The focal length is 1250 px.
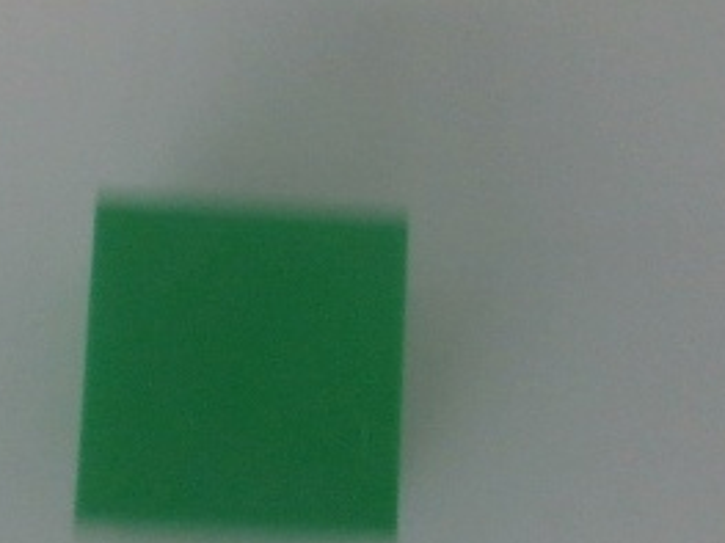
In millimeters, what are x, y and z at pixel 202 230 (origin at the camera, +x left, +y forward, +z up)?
(25, 194, 6)

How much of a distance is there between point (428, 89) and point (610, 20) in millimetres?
41

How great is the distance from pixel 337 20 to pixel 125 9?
0.04 meters

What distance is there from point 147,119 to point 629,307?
103 mm

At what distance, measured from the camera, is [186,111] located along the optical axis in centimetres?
25.0

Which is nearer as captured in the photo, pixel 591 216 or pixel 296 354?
pixel 296 354

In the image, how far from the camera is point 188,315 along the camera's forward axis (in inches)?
7.54

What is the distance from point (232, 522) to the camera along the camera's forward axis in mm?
188

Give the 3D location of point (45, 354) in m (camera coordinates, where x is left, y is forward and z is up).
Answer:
(0.061, 0.238, -0.016)

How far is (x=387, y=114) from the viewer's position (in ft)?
0.84

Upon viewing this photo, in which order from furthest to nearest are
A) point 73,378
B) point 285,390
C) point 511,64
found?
point 511,64, point 73,378, point 285,390

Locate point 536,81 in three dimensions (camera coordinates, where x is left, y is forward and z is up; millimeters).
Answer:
(-35, 260, 39)

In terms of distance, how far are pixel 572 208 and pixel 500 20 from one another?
0.04 m

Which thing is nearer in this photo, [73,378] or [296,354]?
[296,354]

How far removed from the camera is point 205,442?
188 mm

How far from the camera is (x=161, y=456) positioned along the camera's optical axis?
18.7 centimetres

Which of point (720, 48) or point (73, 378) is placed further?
point (720, 48)

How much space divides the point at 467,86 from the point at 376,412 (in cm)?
9.0

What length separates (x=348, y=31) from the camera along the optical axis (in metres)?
0.26

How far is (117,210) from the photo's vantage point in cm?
19.2

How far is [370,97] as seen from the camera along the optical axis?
0.26m

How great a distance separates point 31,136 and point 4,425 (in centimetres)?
5.7

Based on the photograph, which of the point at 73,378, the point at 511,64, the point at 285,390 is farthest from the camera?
the point at 511,64
